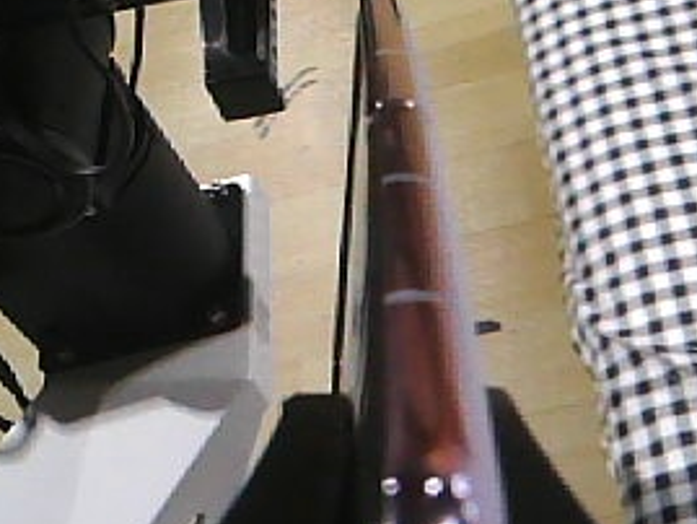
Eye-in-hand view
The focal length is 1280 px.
### I'm trying to figure out if pixel (672, 16) or the phone at (397, 211) is closer to the camera. Which?
The phone at (397, 211), it seems.

### Which one is deeper in the image, pixel (436, 216) or pixel (229, 226)?
Pixel (229, 226), by depth.

### How far does the camera sit from pixel (693, 60) in cm?
Depth: 90.1cm.

### does pixel (413, 351) sit closer to the lens than pixel (364, 138) does
Reply YES or NO.
YES.

